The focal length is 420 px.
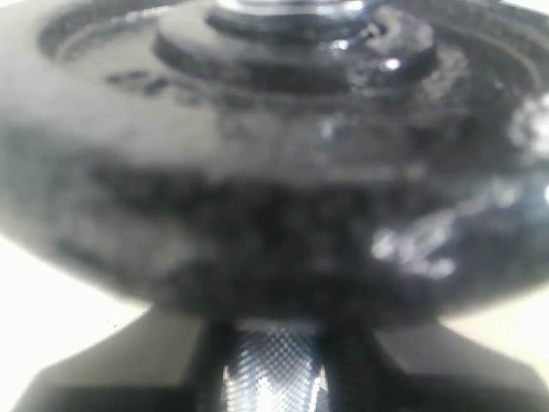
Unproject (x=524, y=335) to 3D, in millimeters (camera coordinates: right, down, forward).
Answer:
(129, 76, 218)

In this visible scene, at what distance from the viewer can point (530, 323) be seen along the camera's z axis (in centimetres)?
21.9

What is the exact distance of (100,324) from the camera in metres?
0.242

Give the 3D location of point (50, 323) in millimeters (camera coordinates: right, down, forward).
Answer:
(-128, 78, 245)

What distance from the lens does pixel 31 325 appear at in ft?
0.807

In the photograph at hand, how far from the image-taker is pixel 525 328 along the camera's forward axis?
0.219 m

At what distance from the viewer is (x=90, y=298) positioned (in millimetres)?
246

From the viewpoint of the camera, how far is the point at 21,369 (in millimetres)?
241

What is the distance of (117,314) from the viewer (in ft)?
0.796

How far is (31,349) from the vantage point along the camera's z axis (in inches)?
9.59

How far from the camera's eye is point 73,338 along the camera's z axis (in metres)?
0.242
